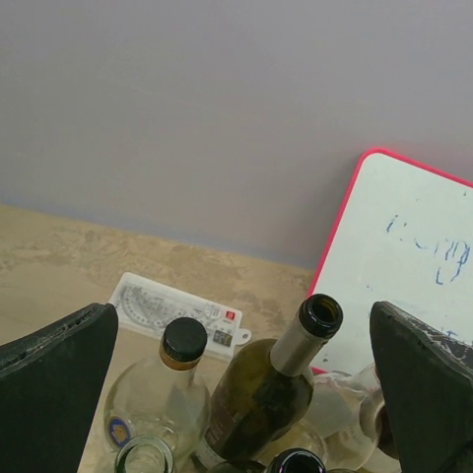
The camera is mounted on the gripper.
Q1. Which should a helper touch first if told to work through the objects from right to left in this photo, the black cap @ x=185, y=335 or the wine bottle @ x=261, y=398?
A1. The wine bottle

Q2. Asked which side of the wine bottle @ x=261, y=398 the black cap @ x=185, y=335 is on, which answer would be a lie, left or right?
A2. Right

